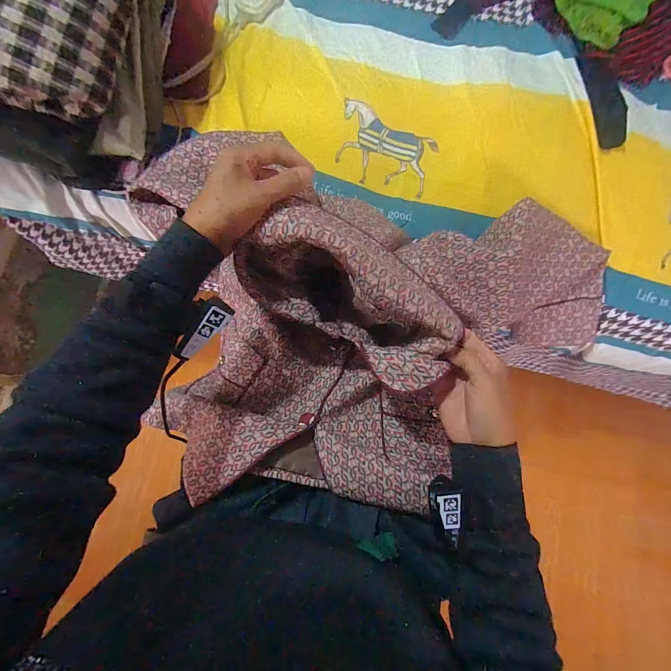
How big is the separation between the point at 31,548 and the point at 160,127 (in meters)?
0.554

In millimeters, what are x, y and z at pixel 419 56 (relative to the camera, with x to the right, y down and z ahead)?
(146, -485, 576)

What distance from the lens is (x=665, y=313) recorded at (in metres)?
0.549

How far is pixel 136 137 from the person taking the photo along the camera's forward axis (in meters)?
0.457

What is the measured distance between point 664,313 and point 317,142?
2.082ft

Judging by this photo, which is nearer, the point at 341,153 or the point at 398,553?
the point at 398,553

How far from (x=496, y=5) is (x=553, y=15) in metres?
0.097

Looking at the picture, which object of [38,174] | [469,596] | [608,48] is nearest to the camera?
[469,596]

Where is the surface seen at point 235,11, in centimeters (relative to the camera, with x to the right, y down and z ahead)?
(-16.8, -54.3, 55.5)

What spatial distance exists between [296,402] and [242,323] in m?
0.140

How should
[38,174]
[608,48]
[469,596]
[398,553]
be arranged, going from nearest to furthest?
1. [469,596]
2. [398,553]
3. [38,174]
4. [608,48]

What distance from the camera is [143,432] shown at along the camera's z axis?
44.8 cm

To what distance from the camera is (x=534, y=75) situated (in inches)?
21.32

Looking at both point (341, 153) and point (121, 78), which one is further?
point (341, 153)

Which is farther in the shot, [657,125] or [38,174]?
[657,125]

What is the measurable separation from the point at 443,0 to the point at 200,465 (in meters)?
0.863

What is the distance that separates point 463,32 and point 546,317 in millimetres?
520

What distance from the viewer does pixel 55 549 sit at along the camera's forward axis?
9.97 inches

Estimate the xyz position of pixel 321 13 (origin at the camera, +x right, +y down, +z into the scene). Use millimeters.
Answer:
(-24, -563, 578)

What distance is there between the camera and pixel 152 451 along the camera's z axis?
455 mm

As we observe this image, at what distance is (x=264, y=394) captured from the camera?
0.452 metres

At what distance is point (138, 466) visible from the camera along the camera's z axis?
0.438m

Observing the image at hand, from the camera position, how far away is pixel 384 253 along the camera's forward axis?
0.367m
